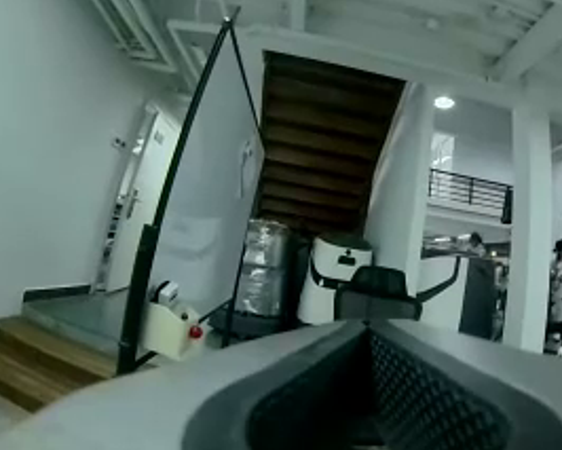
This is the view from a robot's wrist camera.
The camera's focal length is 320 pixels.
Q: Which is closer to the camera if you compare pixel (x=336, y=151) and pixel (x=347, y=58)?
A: Pixel (x=347, y=58).
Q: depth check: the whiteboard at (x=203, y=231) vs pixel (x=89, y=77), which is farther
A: Pixel (x=89, y=77).
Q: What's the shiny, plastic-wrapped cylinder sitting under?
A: the staircase
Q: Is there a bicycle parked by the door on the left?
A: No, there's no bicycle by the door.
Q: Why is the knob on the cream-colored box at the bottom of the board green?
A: It isn't green, the knob on that box is red.
